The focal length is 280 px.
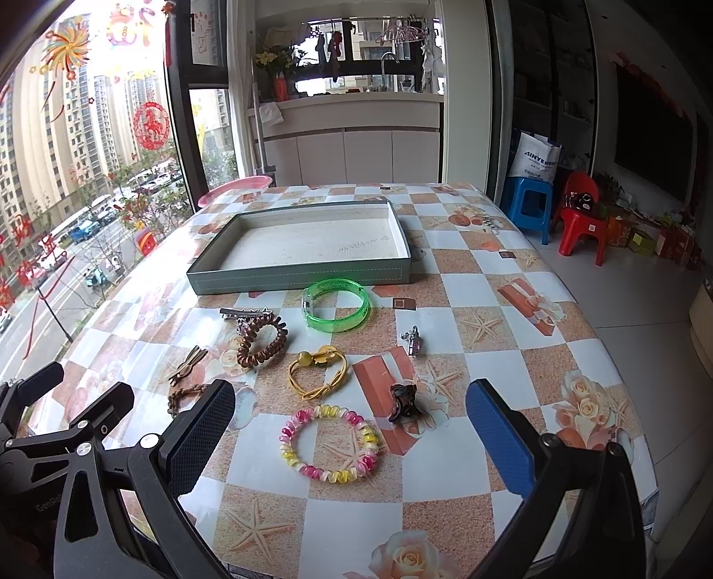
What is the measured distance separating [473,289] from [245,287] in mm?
284

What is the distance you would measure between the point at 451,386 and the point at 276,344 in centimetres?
16.4

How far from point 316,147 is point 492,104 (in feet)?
3.54

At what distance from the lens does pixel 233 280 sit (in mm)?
321

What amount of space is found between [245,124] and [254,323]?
1.68 m

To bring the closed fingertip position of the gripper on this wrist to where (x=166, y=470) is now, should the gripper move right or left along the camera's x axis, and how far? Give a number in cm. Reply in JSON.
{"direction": "left", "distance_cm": 5.4}

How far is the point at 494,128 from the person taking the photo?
1145 mm

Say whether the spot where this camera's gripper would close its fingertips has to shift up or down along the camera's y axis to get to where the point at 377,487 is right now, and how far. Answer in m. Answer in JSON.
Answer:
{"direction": "down", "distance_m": 0.088}

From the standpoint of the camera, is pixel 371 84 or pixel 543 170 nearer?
pixel 543 170

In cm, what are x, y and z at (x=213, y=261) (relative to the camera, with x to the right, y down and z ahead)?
(-21.2, -6.7, 38.8)

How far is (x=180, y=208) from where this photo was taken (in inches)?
45.62

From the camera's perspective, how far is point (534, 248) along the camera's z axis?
1.232 feet

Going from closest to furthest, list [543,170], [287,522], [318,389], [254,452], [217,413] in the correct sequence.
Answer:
[217,413] → [287,522] → [254,452] → [318,389] → [543,170]

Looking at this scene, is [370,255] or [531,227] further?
[531,227]

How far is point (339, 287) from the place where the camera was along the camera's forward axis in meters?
0.32

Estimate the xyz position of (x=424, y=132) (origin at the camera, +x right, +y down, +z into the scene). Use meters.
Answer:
(0.441, -1.005, 1.340)

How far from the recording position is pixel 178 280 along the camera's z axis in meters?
0.37

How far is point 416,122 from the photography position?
1.30 meters

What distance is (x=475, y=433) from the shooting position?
0.585ft

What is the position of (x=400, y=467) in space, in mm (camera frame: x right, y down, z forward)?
(36, 115, 166)

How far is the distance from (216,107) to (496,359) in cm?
186.4

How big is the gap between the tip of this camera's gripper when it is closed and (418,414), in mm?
100

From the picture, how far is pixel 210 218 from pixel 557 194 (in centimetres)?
205.0

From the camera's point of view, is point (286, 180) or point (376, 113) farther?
point (286, 180)

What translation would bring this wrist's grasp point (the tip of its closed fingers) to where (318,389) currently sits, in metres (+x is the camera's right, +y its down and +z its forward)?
(-0.026, 0.034, 0.088)

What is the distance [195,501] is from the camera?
0.14 metres

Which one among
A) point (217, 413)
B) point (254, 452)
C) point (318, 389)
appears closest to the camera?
point (217, 413)
